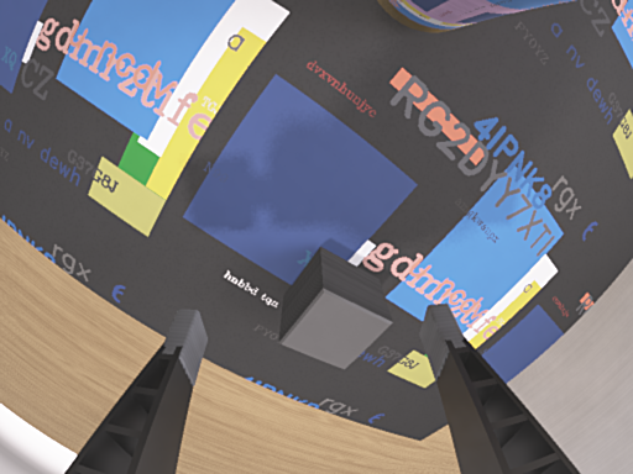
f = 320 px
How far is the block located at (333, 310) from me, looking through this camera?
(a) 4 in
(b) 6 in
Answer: b
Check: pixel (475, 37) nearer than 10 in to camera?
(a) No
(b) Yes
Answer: b
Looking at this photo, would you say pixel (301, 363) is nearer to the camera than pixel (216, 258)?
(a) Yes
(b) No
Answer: b
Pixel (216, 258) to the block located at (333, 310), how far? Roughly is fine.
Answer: 3 in
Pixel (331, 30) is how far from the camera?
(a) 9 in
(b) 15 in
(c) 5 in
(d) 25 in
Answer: c
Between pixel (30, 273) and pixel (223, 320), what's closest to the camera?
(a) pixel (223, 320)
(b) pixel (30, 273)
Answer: a
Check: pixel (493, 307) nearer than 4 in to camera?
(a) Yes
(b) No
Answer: b
